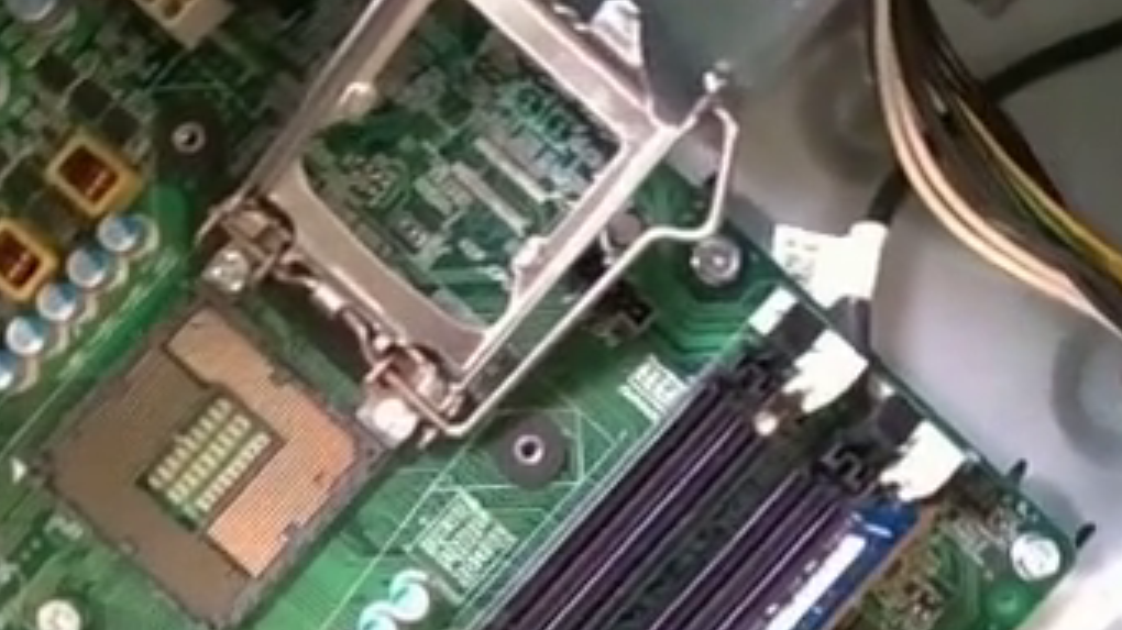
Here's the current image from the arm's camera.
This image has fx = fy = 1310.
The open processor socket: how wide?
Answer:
4.1 cm.
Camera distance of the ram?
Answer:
19.0 cm.
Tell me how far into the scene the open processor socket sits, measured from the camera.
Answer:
21.3 cm.
